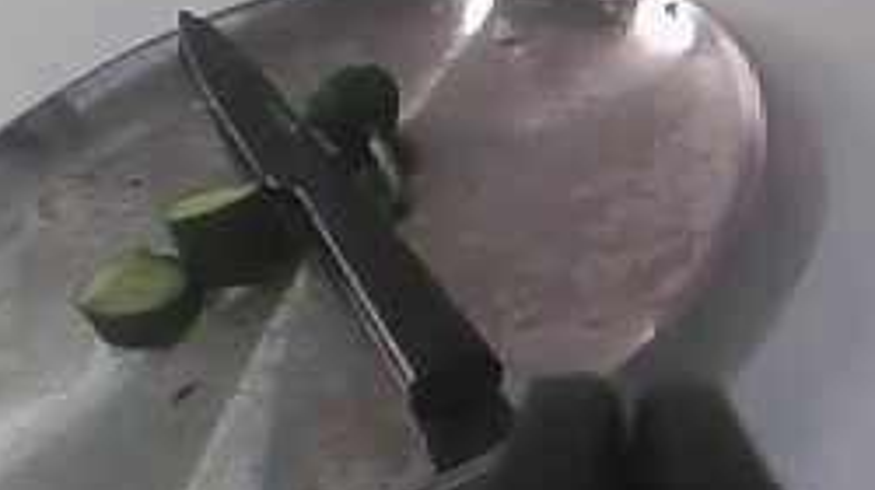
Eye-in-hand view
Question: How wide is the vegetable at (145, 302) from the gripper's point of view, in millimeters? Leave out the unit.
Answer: 28

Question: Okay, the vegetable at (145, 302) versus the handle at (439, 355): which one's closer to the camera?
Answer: handle

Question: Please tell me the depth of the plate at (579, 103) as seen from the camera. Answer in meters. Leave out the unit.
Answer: 0.525

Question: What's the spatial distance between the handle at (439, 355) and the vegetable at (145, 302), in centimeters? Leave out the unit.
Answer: 10.8

